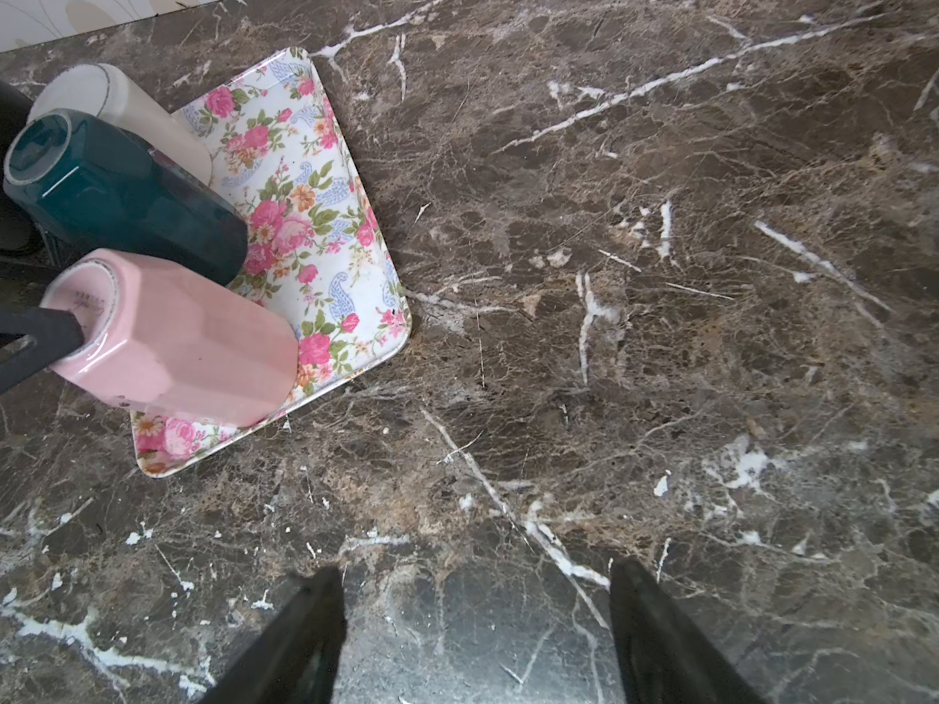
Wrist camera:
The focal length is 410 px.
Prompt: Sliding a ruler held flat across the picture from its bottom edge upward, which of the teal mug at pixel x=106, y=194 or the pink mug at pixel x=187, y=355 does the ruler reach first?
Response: The pink mug.

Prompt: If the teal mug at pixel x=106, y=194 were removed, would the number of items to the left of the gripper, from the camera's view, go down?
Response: Yes.

